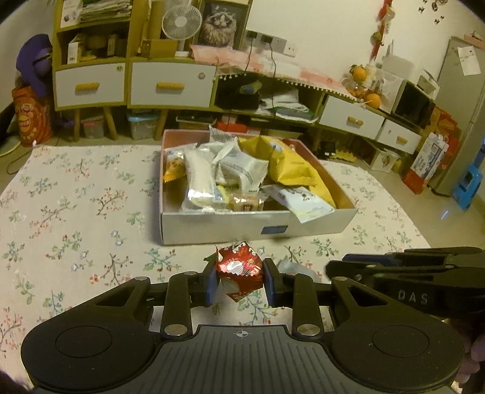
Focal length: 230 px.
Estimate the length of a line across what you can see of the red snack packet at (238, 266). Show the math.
True span ≈ 3.2 cm
Opposite edges: (230, 246), (250, 292)
Span in pixels = √((250 − 230)² + (292 − 246)²) = 50 px
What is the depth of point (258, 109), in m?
1.005
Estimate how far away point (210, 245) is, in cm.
25.0
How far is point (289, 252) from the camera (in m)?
0.263
